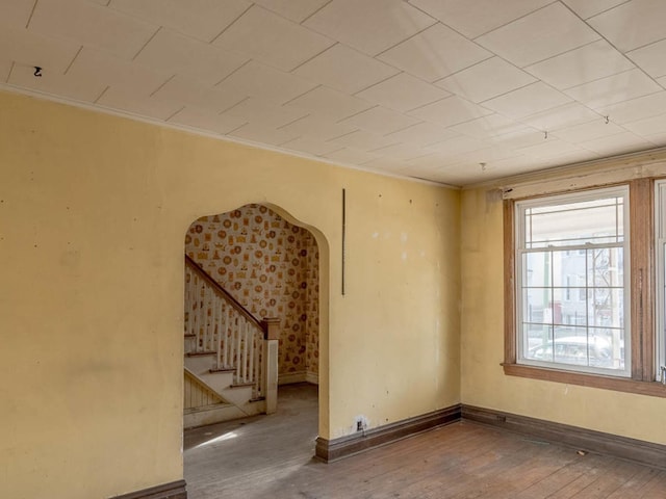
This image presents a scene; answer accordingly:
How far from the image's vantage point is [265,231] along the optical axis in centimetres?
764

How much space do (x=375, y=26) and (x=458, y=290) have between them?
4.08 metres

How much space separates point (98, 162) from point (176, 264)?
2.84 ft

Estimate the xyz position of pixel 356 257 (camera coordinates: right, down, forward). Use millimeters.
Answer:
(230, 77, 4648)

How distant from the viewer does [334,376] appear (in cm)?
439

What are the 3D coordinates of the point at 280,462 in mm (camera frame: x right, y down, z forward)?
(-471, 1908, 4242)

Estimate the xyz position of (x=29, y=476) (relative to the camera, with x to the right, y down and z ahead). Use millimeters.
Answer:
(-1800, 1349, 2809)

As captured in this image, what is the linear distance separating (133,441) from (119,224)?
4.85 ft

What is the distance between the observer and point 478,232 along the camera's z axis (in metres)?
5.54

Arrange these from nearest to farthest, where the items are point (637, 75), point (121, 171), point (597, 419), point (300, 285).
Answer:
1. point (637, 75)
2. point (121, 171)
3. point (597, 419)
4. point (300, 285)

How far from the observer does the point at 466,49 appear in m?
2.29

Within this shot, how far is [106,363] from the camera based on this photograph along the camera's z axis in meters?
3.12

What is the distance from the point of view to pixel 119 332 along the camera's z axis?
3.19 meters

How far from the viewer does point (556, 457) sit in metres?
4.33

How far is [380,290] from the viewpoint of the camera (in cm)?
484

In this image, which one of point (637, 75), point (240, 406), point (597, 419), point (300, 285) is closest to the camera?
point (637, 75)

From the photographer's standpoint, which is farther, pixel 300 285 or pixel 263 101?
pixel 300 285

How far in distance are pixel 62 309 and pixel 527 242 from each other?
174 inches

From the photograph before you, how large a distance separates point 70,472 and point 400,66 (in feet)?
10.2

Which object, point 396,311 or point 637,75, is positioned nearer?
point 637,75

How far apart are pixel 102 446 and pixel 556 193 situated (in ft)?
15.1

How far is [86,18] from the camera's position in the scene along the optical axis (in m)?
2.02

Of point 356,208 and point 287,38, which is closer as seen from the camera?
point 287,38
